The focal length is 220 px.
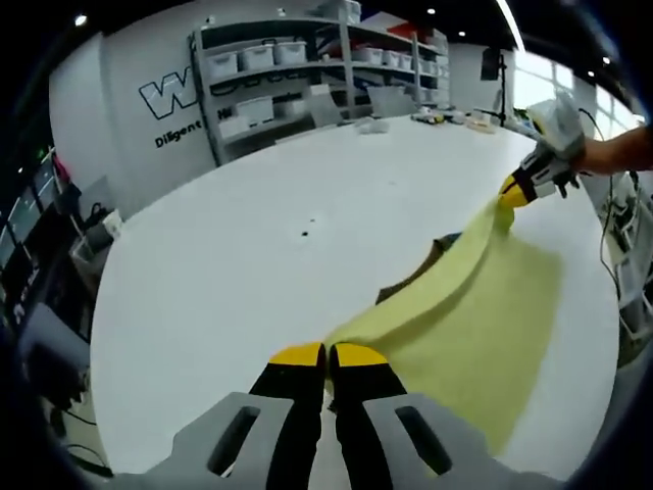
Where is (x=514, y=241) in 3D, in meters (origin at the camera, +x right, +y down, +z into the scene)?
(0.284, -0.004, 0.245)

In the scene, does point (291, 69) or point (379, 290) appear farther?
point (291, 69)

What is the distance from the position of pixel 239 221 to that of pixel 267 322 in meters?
0.234

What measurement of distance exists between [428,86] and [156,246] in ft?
15.885

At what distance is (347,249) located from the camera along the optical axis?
29.7 cm

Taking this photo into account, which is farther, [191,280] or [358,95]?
[358,95]

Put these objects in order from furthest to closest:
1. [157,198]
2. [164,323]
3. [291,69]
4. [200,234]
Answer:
[291,69], [157,198], [200,234], [164,323]

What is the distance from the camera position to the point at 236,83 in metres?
1.682

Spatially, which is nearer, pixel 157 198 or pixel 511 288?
pixel 511 288

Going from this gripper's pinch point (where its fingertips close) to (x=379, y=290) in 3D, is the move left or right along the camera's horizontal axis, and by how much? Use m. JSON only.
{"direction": "right", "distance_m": 0.057}

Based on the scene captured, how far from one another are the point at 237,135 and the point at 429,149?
1.573 m

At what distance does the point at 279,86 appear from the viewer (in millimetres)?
2003

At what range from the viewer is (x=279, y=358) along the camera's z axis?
87 millimetres

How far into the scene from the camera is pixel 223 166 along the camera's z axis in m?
0.701

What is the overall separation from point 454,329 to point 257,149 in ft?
8.205

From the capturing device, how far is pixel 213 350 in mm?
196

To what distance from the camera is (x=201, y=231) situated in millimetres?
383

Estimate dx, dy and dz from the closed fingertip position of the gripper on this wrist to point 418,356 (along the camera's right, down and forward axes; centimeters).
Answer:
(7.4, 4.1, 2.5)

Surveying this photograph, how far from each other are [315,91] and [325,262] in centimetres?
222.1

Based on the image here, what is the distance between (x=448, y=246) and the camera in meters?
0.268

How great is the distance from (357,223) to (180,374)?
1.081 ft

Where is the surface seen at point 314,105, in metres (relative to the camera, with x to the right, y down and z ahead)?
(-0.151, -1.313, 1.754)

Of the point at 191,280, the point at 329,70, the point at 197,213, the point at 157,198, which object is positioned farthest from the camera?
the point at 329,70

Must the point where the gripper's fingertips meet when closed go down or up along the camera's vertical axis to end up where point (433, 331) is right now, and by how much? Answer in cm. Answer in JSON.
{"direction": "down", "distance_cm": 2.5}

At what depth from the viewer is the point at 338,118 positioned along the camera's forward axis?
1.903 metres

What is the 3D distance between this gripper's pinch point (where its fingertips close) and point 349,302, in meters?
0.112

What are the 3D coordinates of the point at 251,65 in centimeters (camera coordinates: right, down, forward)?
(-67.6, -152.3, 129.0)
